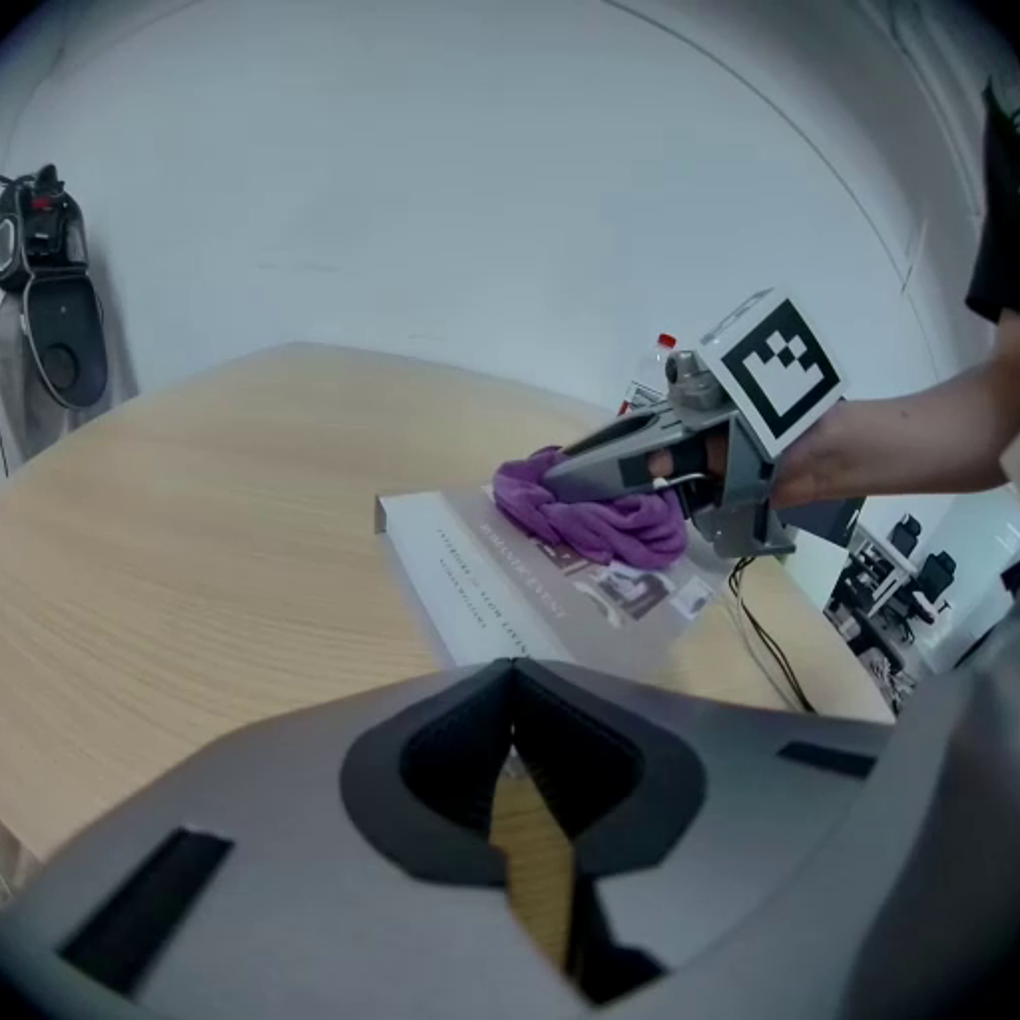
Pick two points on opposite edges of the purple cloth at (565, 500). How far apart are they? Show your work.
True size ≈ 14.1 cm
Opposite edges: (495, 474), (683, 545)
Size in the image = sqrt((683 - 495)^2 + (545 - 474)^2) = 201 px
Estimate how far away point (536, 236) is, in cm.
65.7
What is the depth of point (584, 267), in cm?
71.4
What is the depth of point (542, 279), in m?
0.734
